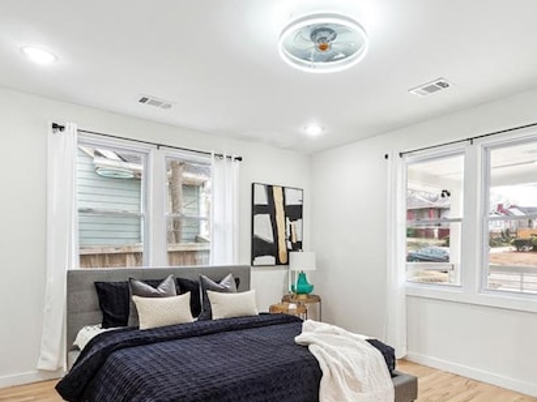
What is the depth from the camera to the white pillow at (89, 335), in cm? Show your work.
Opposite edges: (80, 350), (120, 327)
Real size across the view ≈ 39.4 cm
Size in pixels = sqrt((120 - 80)^2 + (350 - 327)^2) = 46 px
Focal length ≈ 390 px
Depth = focal length * real size / size in pixels = 390 * 39.4 / 46 = 334.0 cm
